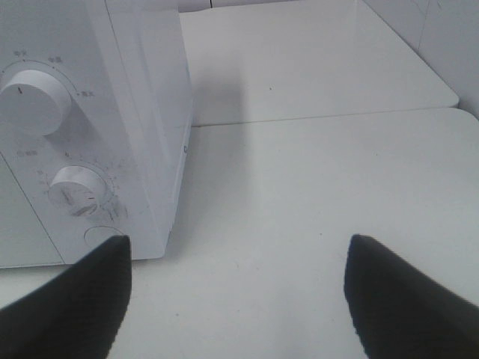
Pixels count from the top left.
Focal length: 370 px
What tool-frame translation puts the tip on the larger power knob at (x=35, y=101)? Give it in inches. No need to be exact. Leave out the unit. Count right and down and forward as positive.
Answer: -5, -1, 5
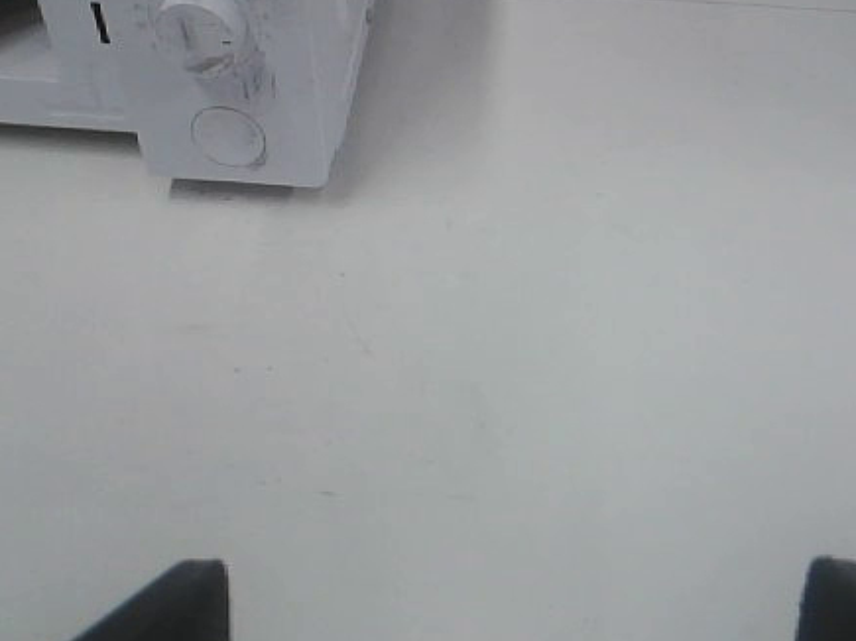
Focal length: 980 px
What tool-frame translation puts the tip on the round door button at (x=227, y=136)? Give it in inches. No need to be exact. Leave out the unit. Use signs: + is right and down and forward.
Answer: -5, 0, 16
